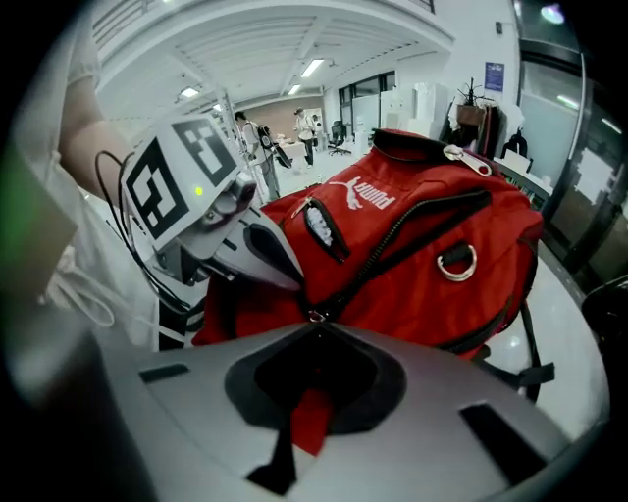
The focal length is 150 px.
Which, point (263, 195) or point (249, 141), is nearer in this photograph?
point (249, 141)

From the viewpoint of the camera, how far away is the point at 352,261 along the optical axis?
149mm

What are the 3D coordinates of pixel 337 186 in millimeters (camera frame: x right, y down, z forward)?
(23, -89, 199)

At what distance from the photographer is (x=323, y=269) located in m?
0.162

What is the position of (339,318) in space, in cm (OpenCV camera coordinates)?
(1.9, 7.0, 14.1)

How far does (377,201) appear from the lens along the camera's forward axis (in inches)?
6.59

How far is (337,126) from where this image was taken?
3.941 metres

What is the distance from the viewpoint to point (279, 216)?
0.879 feet

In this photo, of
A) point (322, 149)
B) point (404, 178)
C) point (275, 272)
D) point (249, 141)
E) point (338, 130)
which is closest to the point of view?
point (275, 272)

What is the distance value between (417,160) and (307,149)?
13.038 feet

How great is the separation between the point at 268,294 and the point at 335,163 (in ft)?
14.415

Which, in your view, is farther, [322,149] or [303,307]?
[322,149]

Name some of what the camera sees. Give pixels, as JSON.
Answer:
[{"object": "long black side zipper", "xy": [384, 241]}]

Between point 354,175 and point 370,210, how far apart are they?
0.082m

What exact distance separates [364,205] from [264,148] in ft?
9.427

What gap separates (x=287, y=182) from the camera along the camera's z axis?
124.28 inches

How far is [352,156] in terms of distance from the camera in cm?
413.2

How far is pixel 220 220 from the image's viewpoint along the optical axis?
0.375ft
